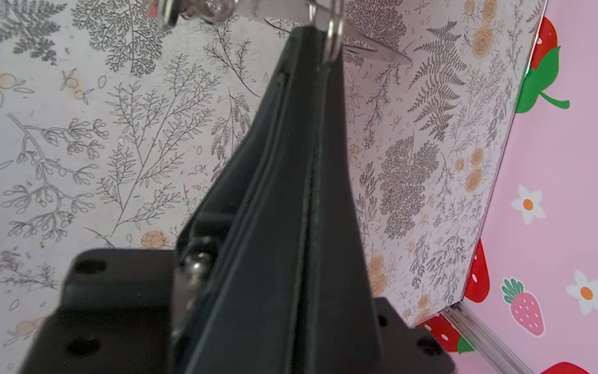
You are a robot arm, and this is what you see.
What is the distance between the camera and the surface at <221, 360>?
Around 8.5 cm.
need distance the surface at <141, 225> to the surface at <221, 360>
Around 32.3 cm.
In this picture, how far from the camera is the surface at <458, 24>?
Around 42.4 cm.
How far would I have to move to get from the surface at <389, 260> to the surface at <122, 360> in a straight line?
Around 50.5 cm.
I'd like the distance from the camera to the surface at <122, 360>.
Around 10.6 cm.
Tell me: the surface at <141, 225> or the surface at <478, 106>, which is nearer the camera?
The surface at <141, 225>.
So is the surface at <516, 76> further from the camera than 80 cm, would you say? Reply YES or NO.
NO.
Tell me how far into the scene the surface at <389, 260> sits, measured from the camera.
Around 57.3 cm.
